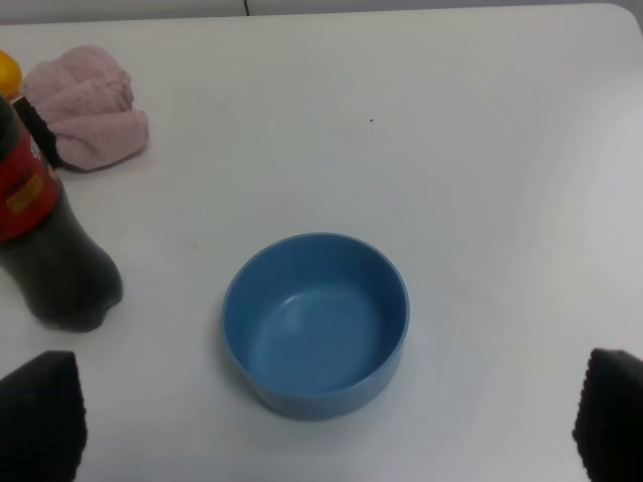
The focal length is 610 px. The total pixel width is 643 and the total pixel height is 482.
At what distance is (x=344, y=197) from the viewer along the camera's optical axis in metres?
0.484

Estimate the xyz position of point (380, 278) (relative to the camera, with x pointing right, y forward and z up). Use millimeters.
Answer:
(37, 398, -25)

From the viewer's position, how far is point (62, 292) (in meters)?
0.382

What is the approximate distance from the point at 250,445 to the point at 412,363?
112mm

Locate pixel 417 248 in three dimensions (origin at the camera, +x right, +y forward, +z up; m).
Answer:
(0.069, 0.448, -0.006)

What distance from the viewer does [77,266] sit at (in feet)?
1.252

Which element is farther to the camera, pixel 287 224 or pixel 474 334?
pixel 287 224

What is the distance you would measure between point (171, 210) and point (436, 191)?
0.211 meters

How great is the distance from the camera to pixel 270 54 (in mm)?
604

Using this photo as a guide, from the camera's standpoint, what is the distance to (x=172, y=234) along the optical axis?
474mm

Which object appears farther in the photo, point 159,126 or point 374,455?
point 159,126

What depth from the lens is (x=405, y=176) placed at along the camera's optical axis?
0.493 meters

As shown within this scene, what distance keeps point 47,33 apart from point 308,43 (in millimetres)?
283

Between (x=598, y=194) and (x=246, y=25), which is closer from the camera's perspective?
(x=598, y=194)

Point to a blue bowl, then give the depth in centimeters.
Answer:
[315, 320], 41.0 centimeters

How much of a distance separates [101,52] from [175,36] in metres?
0.138

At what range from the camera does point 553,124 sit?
1.694ft

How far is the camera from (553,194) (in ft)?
1.542
